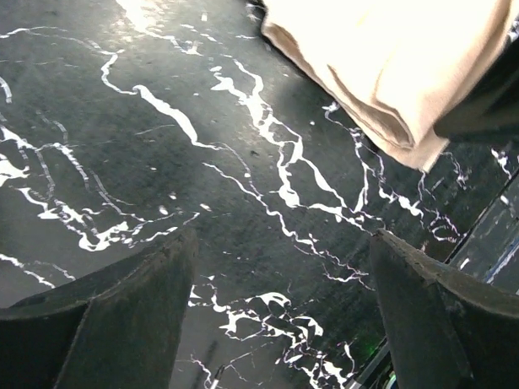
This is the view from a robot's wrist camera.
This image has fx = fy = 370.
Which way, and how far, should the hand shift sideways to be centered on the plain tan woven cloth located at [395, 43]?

Right 8.2 centimeters.

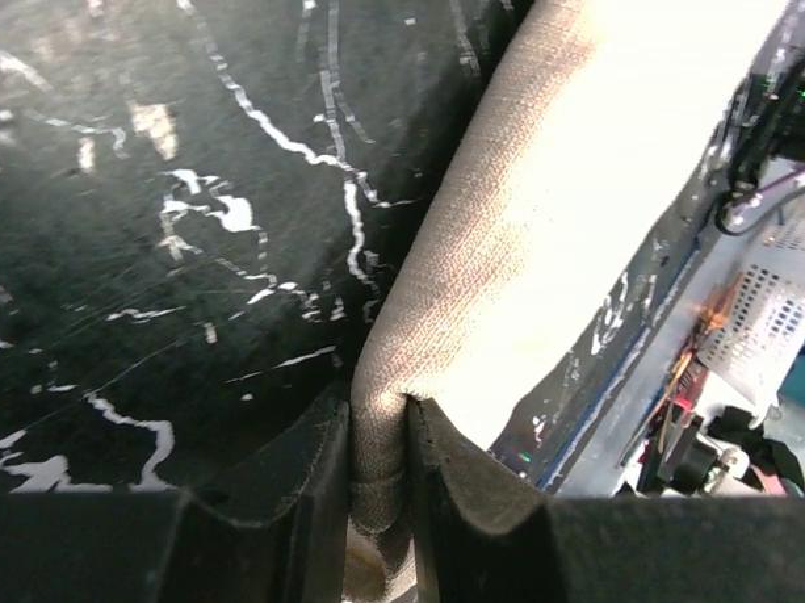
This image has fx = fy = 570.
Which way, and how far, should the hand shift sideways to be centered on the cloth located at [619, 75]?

Right 5.6 centimeters.

